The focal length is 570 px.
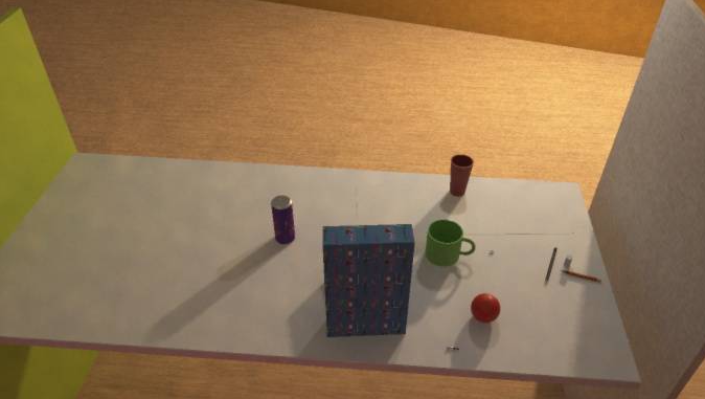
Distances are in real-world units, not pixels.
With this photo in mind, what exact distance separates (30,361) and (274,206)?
34.85 inches

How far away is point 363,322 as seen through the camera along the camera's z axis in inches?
50.21

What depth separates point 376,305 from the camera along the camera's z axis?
1.239 metres

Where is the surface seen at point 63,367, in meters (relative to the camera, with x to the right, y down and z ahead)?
(-0.917, 0.532, 1.844)

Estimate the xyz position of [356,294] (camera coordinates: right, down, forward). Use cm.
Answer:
(0.8, 20.2, 121.4)

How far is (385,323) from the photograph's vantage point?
1281mm

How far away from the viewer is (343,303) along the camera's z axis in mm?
1230

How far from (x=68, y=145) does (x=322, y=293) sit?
98.4 cm

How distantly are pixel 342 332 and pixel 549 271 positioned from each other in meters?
0.562

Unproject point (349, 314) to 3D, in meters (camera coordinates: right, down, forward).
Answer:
(-0.005, 0.253, 1.256)

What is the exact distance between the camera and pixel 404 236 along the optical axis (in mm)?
1132

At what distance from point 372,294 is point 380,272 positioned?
0.070 meters

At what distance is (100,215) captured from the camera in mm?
1626

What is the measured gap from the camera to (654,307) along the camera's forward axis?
1.315m

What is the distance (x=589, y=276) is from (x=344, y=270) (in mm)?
677

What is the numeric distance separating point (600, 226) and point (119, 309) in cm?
134.9

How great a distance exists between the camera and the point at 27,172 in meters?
1.624

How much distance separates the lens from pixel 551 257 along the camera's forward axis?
4.892 ft
